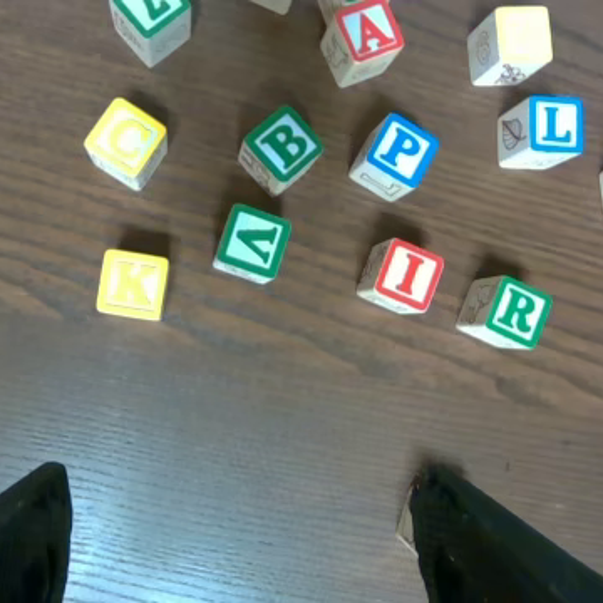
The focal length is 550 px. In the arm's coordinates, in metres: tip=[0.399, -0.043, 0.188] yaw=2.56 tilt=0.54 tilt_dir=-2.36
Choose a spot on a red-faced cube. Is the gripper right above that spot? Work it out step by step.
Red-faced cube: pixel (404, 268)
Where the gripper would land: (190, 392)
Gap right in the picture ≈ 0.104 m
Gap up in the picture ≈ 0.065 m
Picture right, in the arm's axes = (cos(yaw), sin(yaw)) = (cos(2.56), sin(2.56)) = (-0.836, 0.549)
Picture up, in the arm's axes = (-sin(yaw), cos(yaw)) = (-0.549, -0.836)
Move = gap right · picture right + gap up · picture up = 0.104 · (-0.836, 0.549) + 0.065 · (-0.549, -0.836) = (-0.123, 0.003) m
Target = tip + move = (0.399, -0.043) + (-0.123, 0.003) = (0.276, -0.040) m
Length of the move = √((-0.123)² + 0.003²) = 0.123 m
Lined up (within 0.02 m)? 0.123 ≥ 0.02, so no
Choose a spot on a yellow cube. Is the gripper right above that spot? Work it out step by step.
Yellow cube: pixel (128, 136)
Where the gripper would land: (190, 392)
Gap right in the picture ≈ -0.034 m
Gap up in the picture ≈ 0.124 m
Picture right, in the arm's axes = (cos(yaw), sin(yaw)) = (cos(2.56), sin(2.56)) = (-0.836, 0.549)
Picture up, in the arm's axes = (-sin(yaw), cos(yaw)) = (-0.549, -0.836)
Move = gap right · picture right + gap up · picture up = -0.034 · (-0.836, 0.549) + 0.124 · (-0.549, -0.836) = (-0.040, -0.122) m
Target = tip + move = (0.399, -0.043) + (-0.040, -0.122) = (0.359, -0.165) m
Length of the move = √((-0.040)² + (-0.122)²) = 0.128 m
Lined up (within 0.02 m)? 0.128 ≥ 0.02, so no
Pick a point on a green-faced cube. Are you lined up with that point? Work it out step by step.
Green-faced cube: pixel (505, 309)
Where the gripper would land: (190, 392)
Gap right in the picture ≈ 0.157 m
Gap up in the picture ≈ 0.045 m
Picture right, in the arm's axes = (cos(yaw), sin(yaw)) = (cos(2.56), sin(2.56)) = (-0.836, 0.549)
Picture up, in the arm's axes = (-sin(yaw), cos(yaw)) = (-0.549, -0.836)
Move = gap right · picture right + gap up · picture up = 0.157 · (-0.836, 0.549) + 0.045 · (-0.549, -0.836) = (-0.156, 0.049) m
Target = tip + move = (0.399, -0.043) + (-0.156, 0.049) = (0.243, 0.006) m
Length of the move = √((-0.156)² + 0.049²) = 0.164 m
Lined up (within 0.02 m)? 0.164 ≥ 0.02, so no
